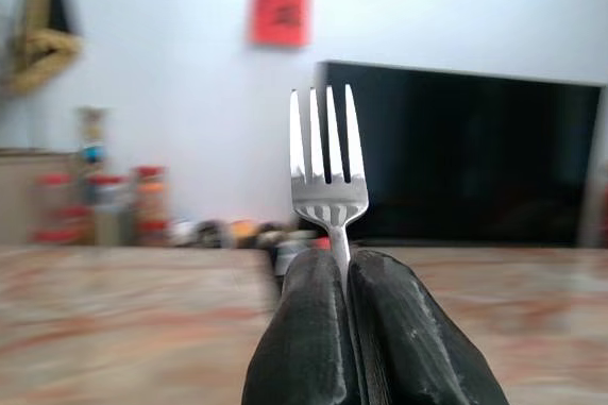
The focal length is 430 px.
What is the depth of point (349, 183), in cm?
12.7
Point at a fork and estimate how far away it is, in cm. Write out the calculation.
Pixel: (331, 205)
Endpoints: (293, 195), (366, 186)
Size in pixels = √((366 − 293)² + (195 − 186)²) = 74 px
True size ≈ 2.2 cm
Depth = focal length × true size / size in pixels = 430 × 2.2 / 74 = 12.8 cm
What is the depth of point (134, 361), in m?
0.417
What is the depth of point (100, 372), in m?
0.395
